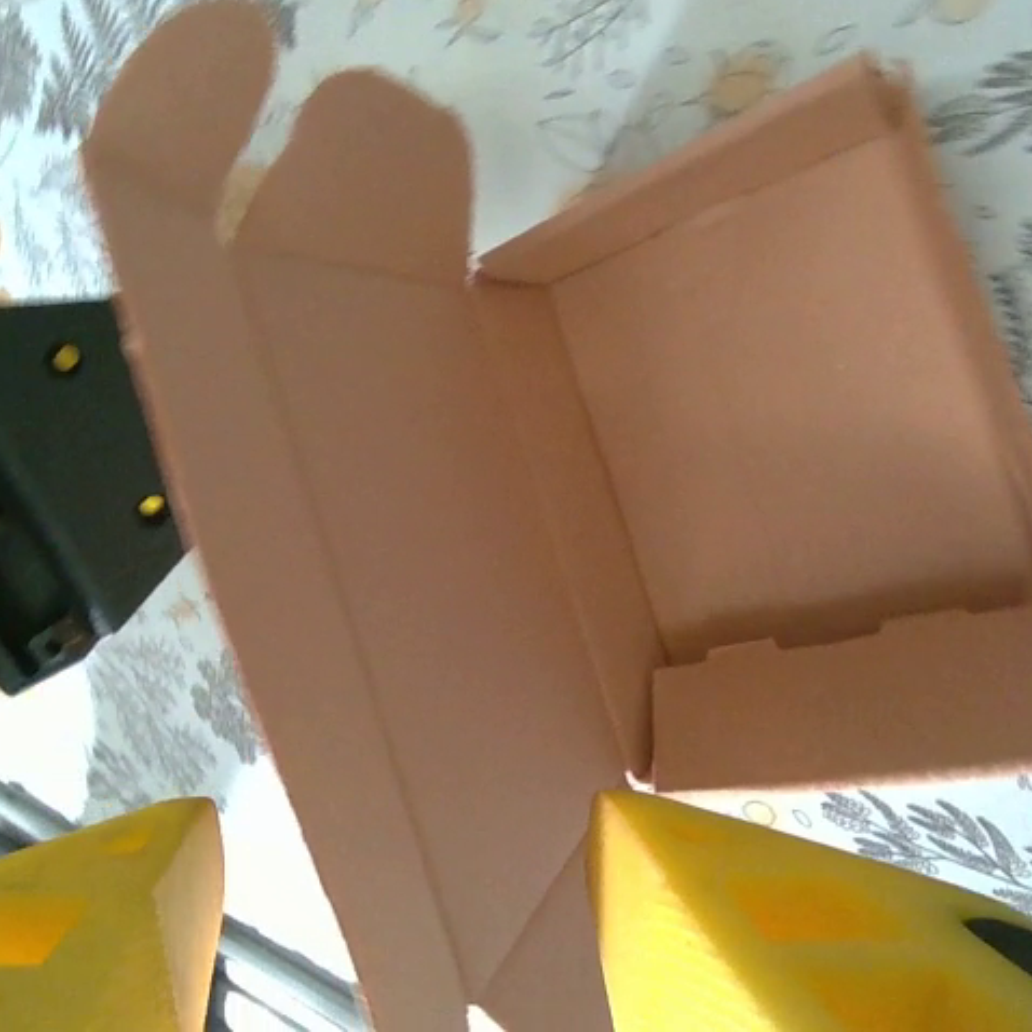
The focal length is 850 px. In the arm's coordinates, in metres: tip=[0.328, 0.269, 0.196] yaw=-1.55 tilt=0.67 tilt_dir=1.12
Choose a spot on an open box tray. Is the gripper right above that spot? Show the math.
Open box tray: pixel (776, 428)
Spot straight below the gripper: (764, 550)
Gap right in the picture: about 0.002 m
Gap up in the picture: about 0.035 m
Picture right, in the arm's axes = (cos(yaw), sin(yaw)) = (cos(-1.55), sin(-1.55)) = (0.021, -1.000)
Picture up, in the arm's axes = (-sin(yaw), cos(yaw)) = (1.000, 0.021)
Move = gap right * picture right + gap up * picture up = 0.002 * (0.021, -1.000) + 0.035 * (1.000, 0.021) = (0.035, -0.001) m
Target = tip + move = (0.328, 0.269) + (0.035, -0.001) = (0.363, 0.268) m
Distance to move = sqrt(0.035^2 + (-0.001)^2) = 0.035 m
Lined up (within 0.02 m)? 0.035 >= 0.02, so no
